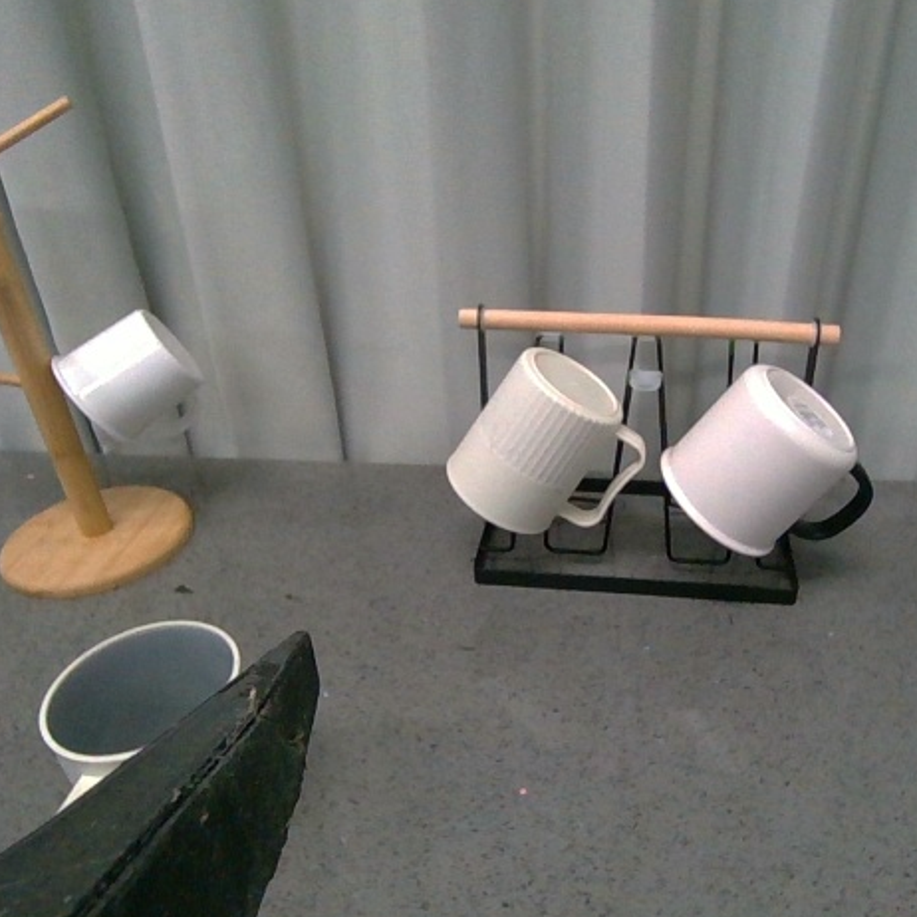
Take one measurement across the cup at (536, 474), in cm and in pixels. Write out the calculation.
Physical size ≈ 11.6 cm
Opposite edges: (500, 527), (602, 381)
Apparent size = sqrt((602 - 500)^2 + (527 - 381)^2) = 178 px
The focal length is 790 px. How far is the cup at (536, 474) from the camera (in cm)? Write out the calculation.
Depth = focal length * physical size / apparent size = 790 * 11.6 / 178 = 51.5 cm
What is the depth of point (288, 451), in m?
0.708
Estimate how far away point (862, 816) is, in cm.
40.0
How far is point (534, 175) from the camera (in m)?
0.602
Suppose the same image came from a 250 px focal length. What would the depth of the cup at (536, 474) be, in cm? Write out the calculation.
Depth = focal length * physical size / apparent size = 250 * 11.6 / 178 = 16.3 cm
